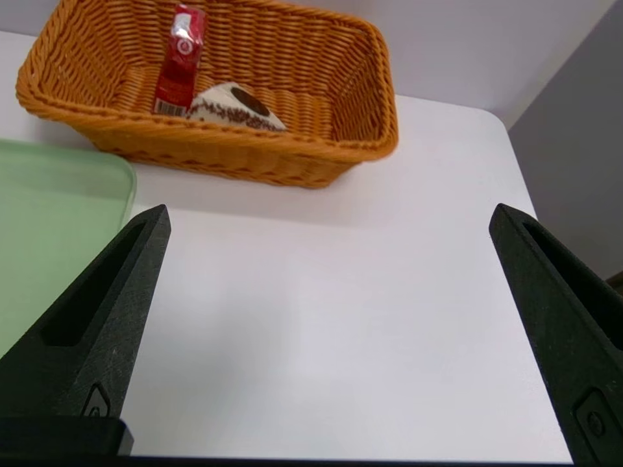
1. Please report the distance between the lens and the spot at pixel 312,188. I need it in cm. A rough figure will do. Leave out the unit.
42
2. Depth ordering question: the spot at pixel 402,313 in front of the spot at pixel 341,194 relative to the camera? Return a boolean.
true
3. depth from camera for the spot at pixel 92,82
I need it in cm. A rough figure will do. Leave out the unit.
38
4. How much distance separates the camera from the spot at pixel 298,59? I need it in cm. A rough figure will do. Leave out the unit.
45
5. What distance separates the spot at pixel 102,32 from the camera? I need it in cm. A rough figure will do. Leave out the unit.
39
6. What distance is the spot at pixel 480,231 from the camera at? I need it in cm. A rough figure will do. Leave out the unit.
43
7. I'm wondering how far the spot at pixel 92,82 is from the spot at pixel 102,32. I need it in cm. A rough figure will do. Leave out the unit.
6
